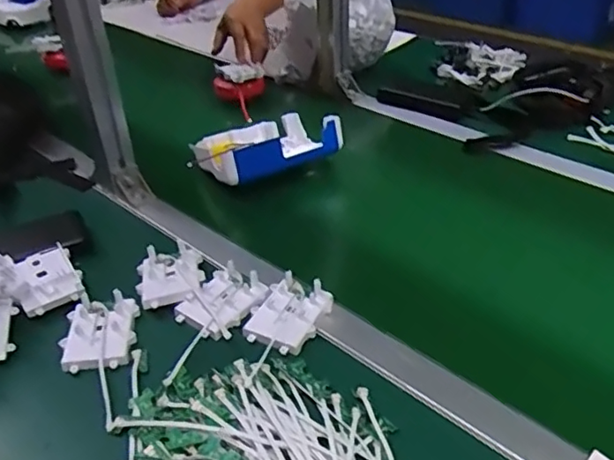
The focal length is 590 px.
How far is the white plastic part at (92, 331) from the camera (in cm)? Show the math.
Opposite edges: (114, 289), (113, 369)
Real size ~ 8.0 cm
Apparent size = sqrt((114 - 113)**2 + (369 - 289)**2) = 80 px
Depth = focal length * real size / apparent size = 590 * 8.0 / 80 = 59.0 cm
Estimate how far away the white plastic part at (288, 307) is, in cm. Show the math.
Opposite edges: (318, 279), (273, 346)
Real size ~ 8.3 cm
Apparent size = sqrt((318 - 273)**2 + (346 - 279)**2) = 81 px
Depth = focal length * real size / apparent size = 590 * 8.3 / 81 = 60.5 cm
